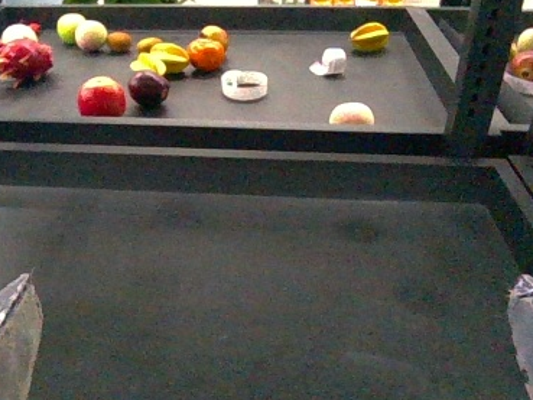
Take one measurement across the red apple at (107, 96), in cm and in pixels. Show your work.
Actual span ≈ 8.8 cm
Edge pixels: (78, 96), (124, 96)
Span in the image = 124 - 78 = 46 px
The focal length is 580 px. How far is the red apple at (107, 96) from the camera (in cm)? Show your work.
Depth = focal length × actual span / span in the image = 580 × 8.8 / 46 = 111.0 cm
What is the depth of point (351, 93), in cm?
121.0
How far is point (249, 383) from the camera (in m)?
0.609
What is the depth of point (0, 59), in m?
1.245
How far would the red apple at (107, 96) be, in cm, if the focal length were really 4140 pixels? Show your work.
Depth = focal length × actual span / span in the image = 4140 × 8.8 / 46 = 792.0 cm
